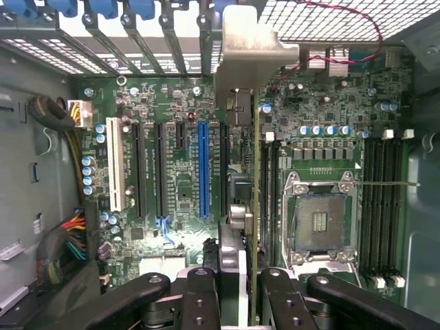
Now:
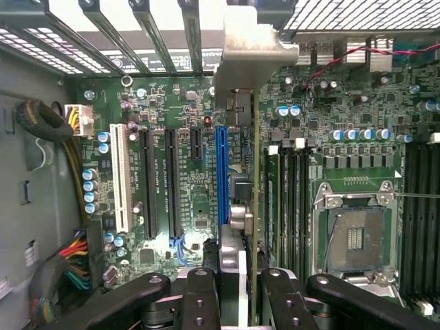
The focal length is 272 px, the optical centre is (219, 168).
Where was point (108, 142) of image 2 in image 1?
[104, 133]
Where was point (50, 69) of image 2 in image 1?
[56, 69]
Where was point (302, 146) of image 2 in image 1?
[272, 139]
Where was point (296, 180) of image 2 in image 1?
[268, 169]
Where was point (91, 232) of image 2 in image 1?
[88, 211]
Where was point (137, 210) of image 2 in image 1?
[128, 192]
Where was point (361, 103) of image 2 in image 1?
[324, 103]
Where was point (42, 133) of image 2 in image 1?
[49, 123]
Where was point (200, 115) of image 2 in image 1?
[185, 111]
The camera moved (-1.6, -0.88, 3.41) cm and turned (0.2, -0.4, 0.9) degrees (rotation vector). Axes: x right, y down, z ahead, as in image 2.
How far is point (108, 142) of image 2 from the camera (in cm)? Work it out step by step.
Match in image 1: (104, 133)
Lens distortion: small
Without the rotation = (104, 133) rotated by (-0.2, 0.4, -0.9) degrees = (106, 136)
Disparity in y = 136 − 142 = -6 px, too small to triangulate
Depth by eye ≈ 21.8 cm
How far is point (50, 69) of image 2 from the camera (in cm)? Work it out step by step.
Match in image 1: (56, 69)
Lens distortion: small
Without the rotation = (56, 69) rotated by (-0.2, 0.4, -0.9) degrees = (57, 73)
Disparity in x = 57 − 50 = 7 px, too small to triangulate
Depth by eye ≈ 18.4 cm
